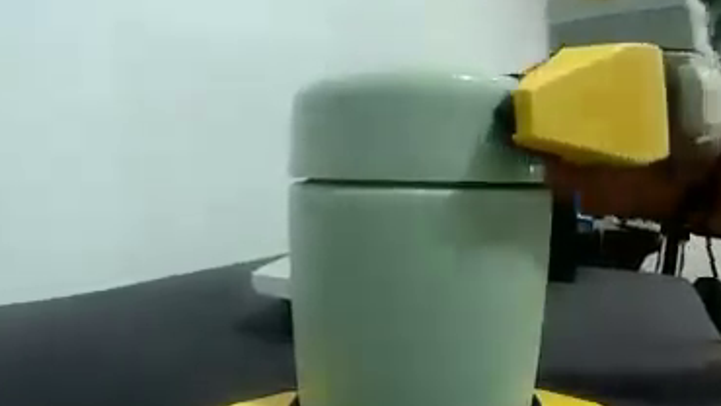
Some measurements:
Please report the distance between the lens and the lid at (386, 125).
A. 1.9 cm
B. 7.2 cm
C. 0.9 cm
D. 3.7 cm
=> B.
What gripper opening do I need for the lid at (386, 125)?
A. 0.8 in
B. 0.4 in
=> A.
